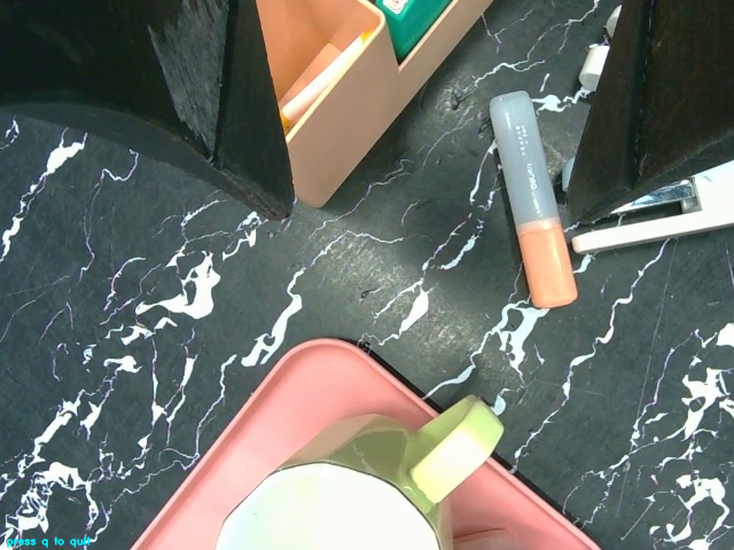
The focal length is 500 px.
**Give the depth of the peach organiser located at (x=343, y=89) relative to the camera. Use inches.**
Approximately 8.4 in.

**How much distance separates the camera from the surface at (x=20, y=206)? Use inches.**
Approximately 12.9 in.

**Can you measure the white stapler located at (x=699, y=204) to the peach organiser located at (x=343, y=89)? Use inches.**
Approximately 7.1 in.

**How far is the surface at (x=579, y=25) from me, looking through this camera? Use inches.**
Approximately 10.6 in.

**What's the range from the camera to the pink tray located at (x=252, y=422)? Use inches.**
Approximately 11.4 in.

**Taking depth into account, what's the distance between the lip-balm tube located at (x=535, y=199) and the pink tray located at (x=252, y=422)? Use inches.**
Approximately 7.9 in.

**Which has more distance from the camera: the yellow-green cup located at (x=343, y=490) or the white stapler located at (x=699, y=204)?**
The white stapler.

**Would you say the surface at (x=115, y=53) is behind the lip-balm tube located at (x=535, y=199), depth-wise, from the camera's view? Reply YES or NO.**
NO.

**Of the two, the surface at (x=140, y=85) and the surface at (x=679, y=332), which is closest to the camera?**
The surface at (x=140, y=85).

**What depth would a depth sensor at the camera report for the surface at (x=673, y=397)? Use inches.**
Approximately 9.9 in.

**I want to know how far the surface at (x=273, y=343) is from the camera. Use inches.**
Approximately 11.6 in.

